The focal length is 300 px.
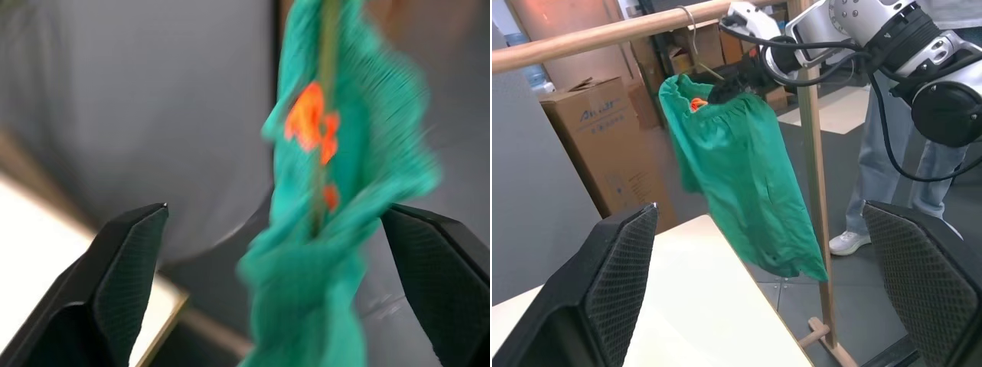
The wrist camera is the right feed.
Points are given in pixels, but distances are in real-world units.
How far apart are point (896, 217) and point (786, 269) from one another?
47.0 cm

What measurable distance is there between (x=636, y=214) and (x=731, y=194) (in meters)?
0.469

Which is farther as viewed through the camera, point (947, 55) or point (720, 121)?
point (720, 121)

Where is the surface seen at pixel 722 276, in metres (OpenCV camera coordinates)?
(-0.020, 0.120, 0.393)

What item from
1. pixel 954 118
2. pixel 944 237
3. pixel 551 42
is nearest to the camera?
pixel 944 237

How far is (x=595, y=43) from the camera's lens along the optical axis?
412 millimetres

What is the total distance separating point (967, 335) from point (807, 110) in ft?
1.592

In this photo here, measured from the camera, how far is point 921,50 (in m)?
0.283

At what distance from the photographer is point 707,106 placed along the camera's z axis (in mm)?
471

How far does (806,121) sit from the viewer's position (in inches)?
21.13

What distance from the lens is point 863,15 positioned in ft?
0.950

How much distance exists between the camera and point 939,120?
277 millimetres

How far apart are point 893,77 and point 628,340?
12.99 inches

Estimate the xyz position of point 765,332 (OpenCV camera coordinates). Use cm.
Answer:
(2.9, 15.4, 31.2)

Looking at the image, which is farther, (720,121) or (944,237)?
(720,121)

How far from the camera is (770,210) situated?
0.485 m

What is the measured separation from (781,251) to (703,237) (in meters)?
0.137

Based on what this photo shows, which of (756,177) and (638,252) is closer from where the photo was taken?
(638,252)

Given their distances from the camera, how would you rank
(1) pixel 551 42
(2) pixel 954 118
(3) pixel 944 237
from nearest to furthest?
(3) pixel 944 237, (2) pixel 954 118, (1) pixel 551 42

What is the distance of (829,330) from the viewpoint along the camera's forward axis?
93.6cm

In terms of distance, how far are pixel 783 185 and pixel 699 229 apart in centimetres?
14.9

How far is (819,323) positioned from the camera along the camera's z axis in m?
1.050

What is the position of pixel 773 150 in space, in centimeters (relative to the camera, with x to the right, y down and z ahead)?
(5.3, -5.1, 44.5)
